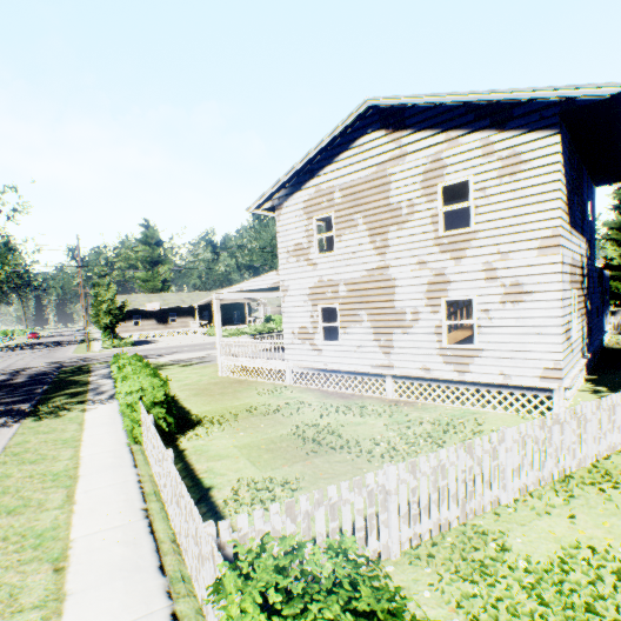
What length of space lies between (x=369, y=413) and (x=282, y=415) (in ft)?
9.07

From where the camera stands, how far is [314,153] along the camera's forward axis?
14505mm

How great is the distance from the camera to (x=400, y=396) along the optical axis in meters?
13.7

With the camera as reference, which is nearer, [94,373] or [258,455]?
[258,455]

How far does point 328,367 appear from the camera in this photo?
15070 millimetres

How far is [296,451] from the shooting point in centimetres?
899

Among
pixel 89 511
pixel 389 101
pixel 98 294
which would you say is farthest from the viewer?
pixel 98 294

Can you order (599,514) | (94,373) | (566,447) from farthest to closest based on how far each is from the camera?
(94,373) > (566,447) > (599,514)

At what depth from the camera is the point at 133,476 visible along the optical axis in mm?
7689

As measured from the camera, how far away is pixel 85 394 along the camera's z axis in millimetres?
16425

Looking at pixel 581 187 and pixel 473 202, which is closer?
pixel 473 202

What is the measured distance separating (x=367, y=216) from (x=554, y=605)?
11.7 metres

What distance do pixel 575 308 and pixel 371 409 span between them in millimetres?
7311

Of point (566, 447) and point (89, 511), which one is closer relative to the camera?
point (89, 511)

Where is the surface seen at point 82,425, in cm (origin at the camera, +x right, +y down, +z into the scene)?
(-740, 374, 1167)

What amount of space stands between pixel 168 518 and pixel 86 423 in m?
7.49

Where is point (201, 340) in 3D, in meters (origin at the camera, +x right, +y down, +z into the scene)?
(-13.33, 3.75, 45.17)

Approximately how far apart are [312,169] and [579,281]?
33.9 ft

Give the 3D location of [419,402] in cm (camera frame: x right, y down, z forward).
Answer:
(366, 316, 1276)

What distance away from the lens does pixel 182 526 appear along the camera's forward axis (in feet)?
16.2

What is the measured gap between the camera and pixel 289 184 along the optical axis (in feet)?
52.7

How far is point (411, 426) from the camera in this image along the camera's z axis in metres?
10.4

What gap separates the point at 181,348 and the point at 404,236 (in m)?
28.8
